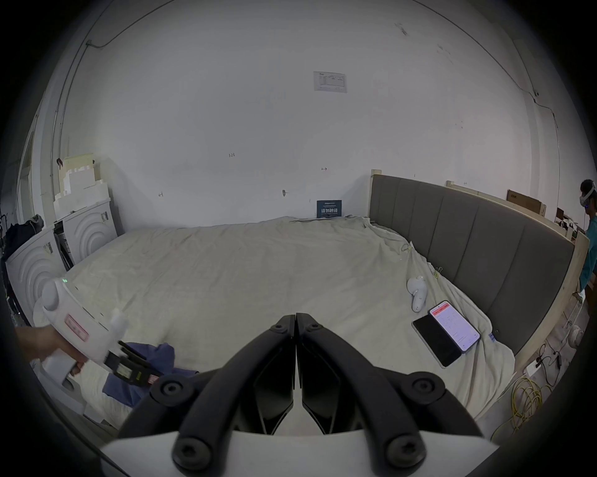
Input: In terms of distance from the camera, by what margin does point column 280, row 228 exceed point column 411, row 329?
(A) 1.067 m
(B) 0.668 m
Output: (B) 0.668 m
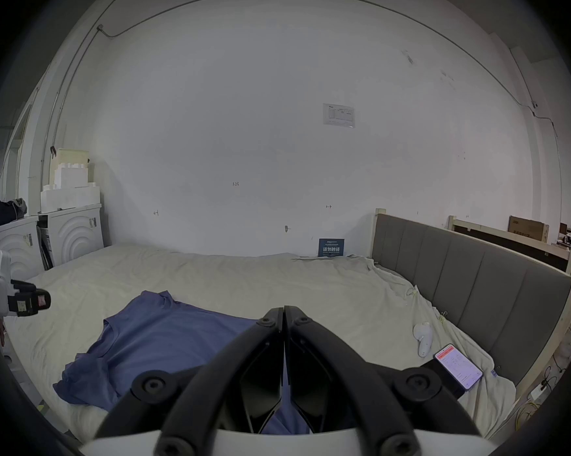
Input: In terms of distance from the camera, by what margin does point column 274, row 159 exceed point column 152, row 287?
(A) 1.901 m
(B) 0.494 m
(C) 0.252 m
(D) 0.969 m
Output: (B) 0.494 m
